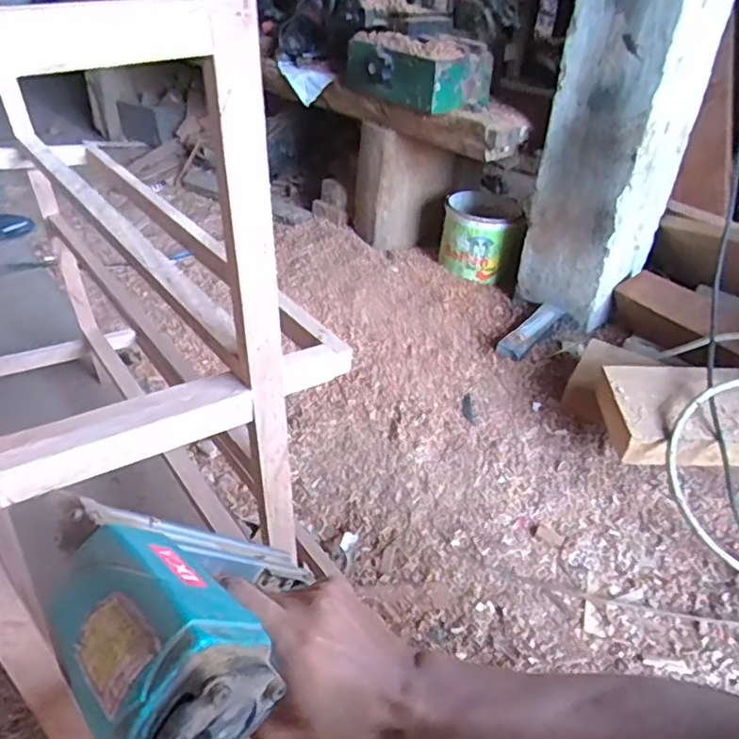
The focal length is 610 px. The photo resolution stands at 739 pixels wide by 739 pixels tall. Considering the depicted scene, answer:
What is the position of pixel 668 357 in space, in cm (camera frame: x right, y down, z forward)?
(55.6, -2.2, 112.9)

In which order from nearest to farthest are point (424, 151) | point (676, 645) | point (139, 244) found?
point (139, 244)
point (676, 645)
point (424, 151)

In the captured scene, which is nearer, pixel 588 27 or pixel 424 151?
pixel 588 27

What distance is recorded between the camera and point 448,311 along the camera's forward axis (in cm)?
128.5

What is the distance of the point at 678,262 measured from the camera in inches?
57.60

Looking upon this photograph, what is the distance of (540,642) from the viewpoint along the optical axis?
2.470 feet

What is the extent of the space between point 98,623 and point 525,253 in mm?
1196

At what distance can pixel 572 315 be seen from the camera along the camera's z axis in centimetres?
125.7

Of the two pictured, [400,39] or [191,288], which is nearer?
[191,288]

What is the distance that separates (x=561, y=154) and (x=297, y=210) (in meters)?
0.725

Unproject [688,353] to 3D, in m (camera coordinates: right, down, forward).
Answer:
(0.578, -0.030, 1.102)

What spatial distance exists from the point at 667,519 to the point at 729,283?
614mm

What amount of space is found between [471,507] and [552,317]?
19.46 inches

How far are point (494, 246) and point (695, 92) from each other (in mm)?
456

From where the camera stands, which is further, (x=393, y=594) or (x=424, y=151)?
(x=424, y=151)

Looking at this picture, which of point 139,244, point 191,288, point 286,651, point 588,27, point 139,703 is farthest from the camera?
point 588,27

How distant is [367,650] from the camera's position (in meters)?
0.321

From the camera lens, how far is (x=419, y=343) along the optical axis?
1202 millimetres

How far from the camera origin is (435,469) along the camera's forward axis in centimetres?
98.4

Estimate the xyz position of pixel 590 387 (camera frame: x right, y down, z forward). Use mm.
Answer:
(394, 33, 1084)

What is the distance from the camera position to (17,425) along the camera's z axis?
1002 mm

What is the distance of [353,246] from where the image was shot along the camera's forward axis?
57.73 inches

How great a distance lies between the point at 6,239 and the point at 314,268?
0.833 meters
